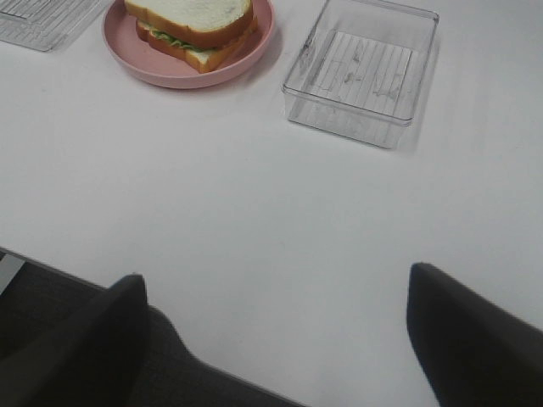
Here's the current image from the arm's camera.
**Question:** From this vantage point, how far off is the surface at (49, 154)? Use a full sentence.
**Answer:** The camera sees the surface at (49, 154) at a depth of 429 mm.

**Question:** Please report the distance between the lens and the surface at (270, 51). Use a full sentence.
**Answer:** Looking through the camera, the surface at (270, 51) is about 525 mm away.

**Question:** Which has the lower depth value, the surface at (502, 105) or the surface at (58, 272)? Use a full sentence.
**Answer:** The surface at (502, 105) and the surface at (58, 272) differ in depth, and the closer of them is the surface at (58, 272).

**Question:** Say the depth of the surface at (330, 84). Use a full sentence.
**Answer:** The camera is separated from the surface at (330, 84) by 494 mm.

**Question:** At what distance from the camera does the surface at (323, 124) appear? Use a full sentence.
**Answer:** In camera coordinates, the surface at (323, 124) has a depth of 445 mm.

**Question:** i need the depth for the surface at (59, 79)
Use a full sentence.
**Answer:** The surface at (59, 79) sits 490 mm from the camera.

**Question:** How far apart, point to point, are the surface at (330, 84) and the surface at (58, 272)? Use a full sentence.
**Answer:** The real-world distance between the surface at (330, 84) and the surface at (58, 272) is approximately 341 mm.

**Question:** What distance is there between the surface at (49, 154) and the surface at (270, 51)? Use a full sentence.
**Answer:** The straight-line distance between the surface at (49, 154) and the surface at (270, 51) is 276 mm.

